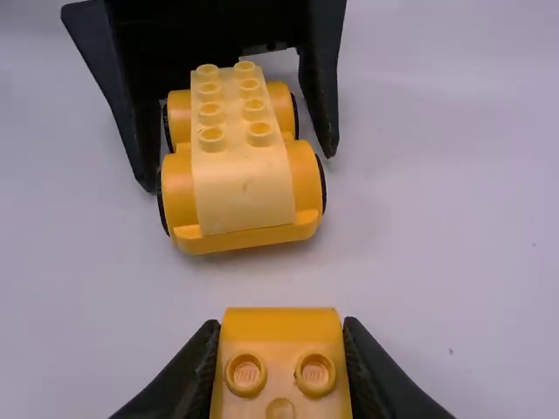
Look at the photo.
Between the small rounded yellow block located at (279, 322) and the spot at (3, 147), which is further from where the shot was taken?
The spot at (3, 147).
Between the spot at (261, 345) and the spot at (79, 39), which is further from where the shot was taken?
The spot at (79, 39).
Between the spot at (428, 197) and the spot at (109, 285), which is further from where the shot was taken?
The spot at (428, 197).
Distance of the spot at (41, 326) from camera < 200mm? Yes or no?
Yes.
depth from camera for the spot at (210, 297)
127mm.
Distance of the small rounded yellow block located at (279, 322) relative to the spot at (109, 285)?
77mm.
